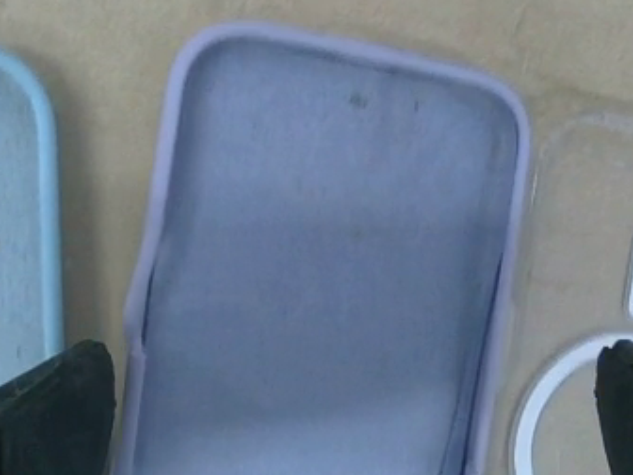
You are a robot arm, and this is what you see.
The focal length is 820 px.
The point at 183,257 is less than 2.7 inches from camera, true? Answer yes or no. no
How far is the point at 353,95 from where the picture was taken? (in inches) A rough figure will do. around 7 inches
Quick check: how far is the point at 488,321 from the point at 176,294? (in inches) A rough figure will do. around 3 inches
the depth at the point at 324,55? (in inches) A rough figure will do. around 7 inches
